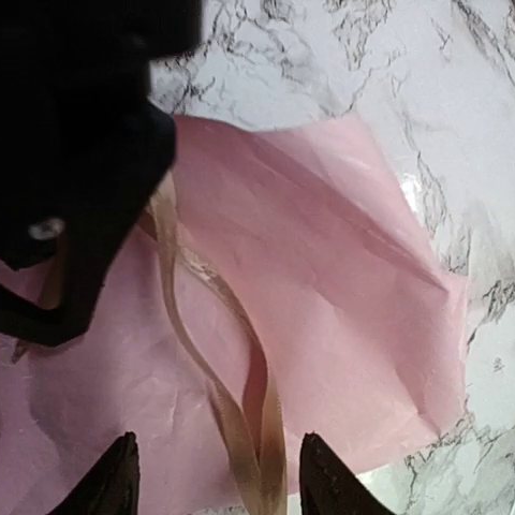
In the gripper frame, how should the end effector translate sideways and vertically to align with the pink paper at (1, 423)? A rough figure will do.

The in-plane displacement from the gripper axis to the pink paper at (1, 423) amounts to 0.09 m to the left and 0.02 m down.

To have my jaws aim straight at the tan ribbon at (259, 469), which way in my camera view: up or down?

Shift down, then it points at the tan ribbon at (259, 469).

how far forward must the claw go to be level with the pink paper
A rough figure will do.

It's 0.02 m.

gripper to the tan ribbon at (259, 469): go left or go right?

right

